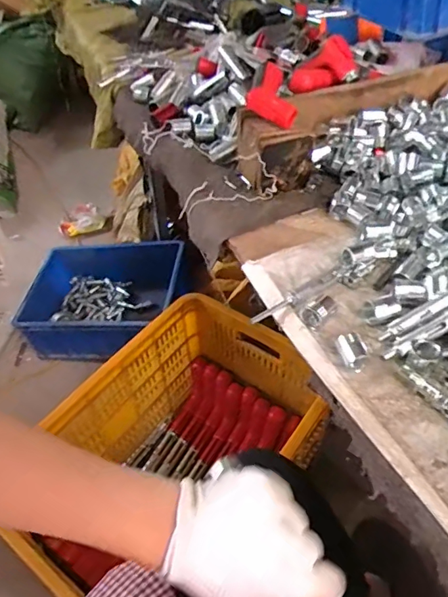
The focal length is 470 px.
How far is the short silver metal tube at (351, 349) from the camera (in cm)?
49.0
